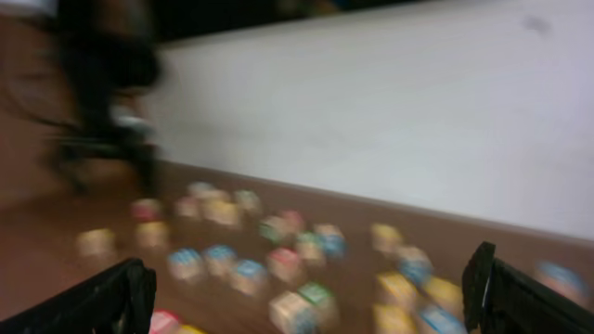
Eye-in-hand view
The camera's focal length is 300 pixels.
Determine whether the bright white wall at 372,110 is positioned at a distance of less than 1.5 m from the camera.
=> Yes.
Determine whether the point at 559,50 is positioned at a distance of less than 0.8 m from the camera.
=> Yes.
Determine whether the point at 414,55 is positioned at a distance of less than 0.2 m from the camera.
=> No.
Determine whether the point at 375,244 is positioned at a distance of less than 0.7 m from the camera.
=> Yes.
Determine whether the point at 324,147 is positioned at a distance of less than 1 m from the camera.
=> Yes.
